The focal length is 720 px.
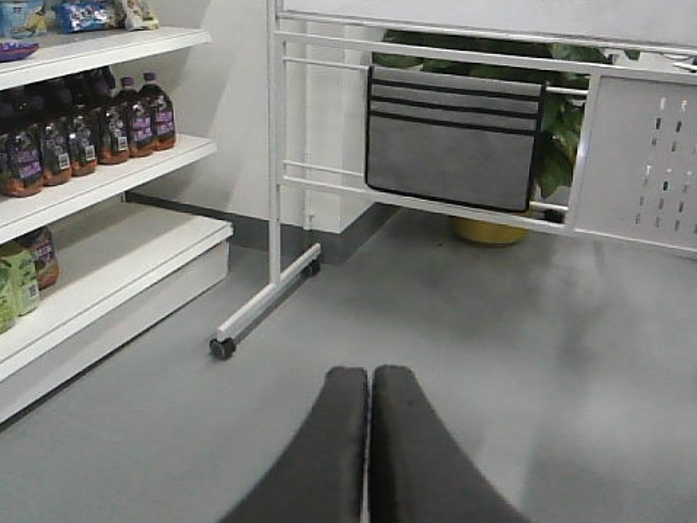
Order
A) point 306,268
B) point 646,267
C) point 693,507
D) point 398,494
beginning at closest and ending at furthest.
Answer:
point 398,494 < point 693,507 < point 306,268 < point 646,267

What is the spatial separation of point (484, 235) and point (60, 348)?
1.410m

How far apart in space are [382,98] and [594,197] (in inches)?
20.61

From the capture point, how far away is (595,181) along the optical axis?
1555 millimetres

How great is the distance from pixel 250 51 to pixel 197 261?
64.0 centimetres

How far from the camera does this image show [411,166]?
1.691 meters

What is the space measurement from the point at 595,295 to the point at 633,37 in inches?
39.24

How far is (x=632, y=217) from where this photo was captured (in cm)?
155.6

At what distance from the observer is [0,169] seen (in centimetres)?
159.1

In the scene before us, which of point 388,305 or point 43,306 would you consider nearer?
point 43,306

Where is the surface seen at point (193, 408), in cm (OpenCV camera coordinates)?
(-34.8, 33.0, 164.4)

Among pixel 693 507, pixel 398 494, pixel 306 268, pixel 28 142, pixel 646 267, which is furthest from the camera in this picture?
pixel 646 267

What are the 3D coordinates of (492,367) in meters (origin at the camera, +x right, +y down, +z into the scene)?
(0.363, 0.271, 1.832)

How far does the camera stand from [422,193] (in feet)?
5.609

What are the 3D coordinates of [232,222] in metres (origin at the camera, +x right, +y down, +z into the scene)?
(-0.386, -0.130, 2.408)

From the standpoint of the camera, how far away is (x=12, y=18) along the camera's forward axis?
5.582 feet

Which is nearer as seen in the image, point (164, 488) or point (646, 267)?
point (164, 488)

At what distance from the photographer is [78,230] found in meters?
2.081

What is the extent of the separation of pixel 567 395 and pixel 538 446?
0.218 m

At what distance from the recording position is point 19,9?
1.711 meters

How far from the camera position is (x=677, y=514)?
139.6 centimetres

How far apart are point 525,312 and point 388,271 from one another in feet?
1.495

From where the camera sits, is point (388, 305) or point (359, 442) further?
point (388, 305)
